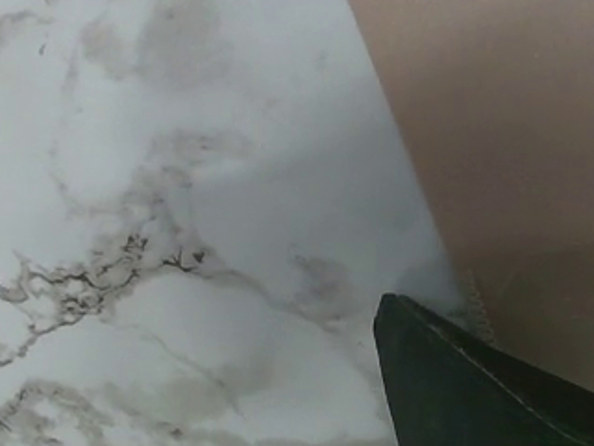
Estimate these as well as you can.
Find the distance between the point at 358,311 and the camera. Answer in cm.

The depth is 16.0cm.

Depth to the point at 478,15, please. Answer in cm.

It's roughly 12.7cm from the lens.

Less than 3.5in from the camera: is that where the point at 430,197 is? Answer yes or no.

No.

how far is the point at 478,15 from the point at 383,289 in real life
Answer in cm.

Around 5.8cm, point to point.

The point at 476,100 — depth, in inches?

That's 5.2in.

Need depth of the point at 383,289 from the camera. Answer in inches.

Estimated at 6.1in.

